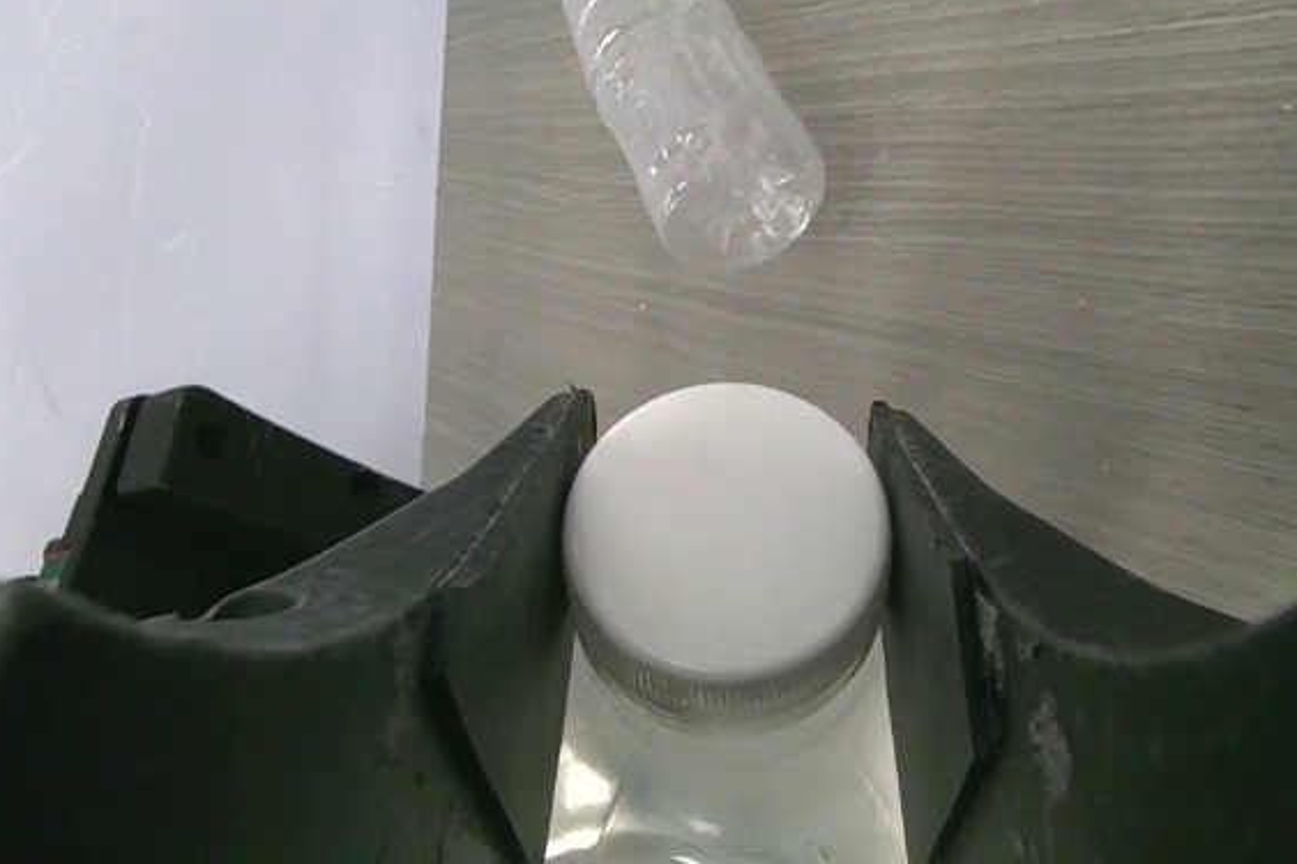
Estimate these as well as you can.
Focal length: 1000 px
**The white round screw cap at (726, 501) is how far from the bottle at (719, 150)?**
22.9 cm

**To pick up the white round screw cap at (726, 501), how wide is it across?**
3.7 cm

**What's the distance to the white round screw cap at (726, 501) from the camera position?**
11.8 cm

